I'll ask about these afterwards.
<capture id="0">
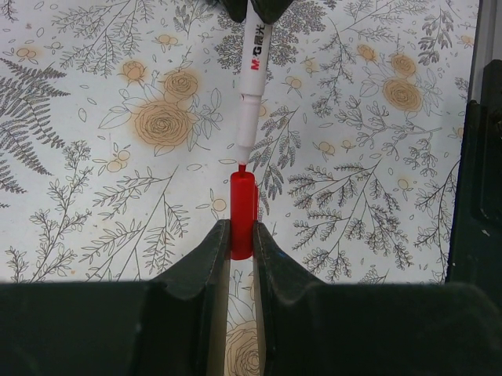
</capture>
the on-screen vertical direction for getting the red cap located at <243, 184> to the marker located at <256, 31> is up
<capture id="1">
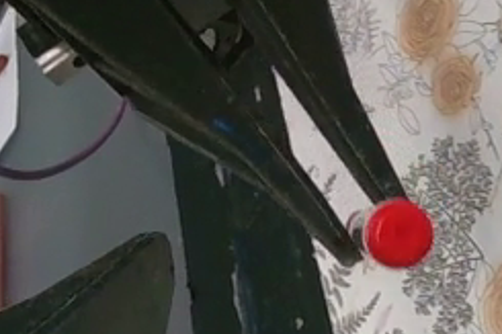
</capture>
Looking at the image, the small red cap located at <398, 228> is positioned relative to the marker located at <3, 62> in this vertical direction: down.
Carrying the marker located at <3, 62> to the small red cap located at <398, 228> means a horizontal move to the right in the frame.
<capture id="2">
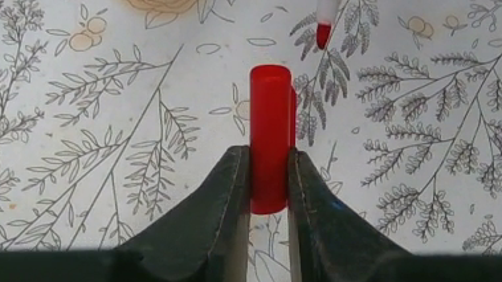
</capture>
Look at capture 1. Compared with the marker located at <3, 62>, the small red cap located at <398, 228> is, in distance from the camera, closer.
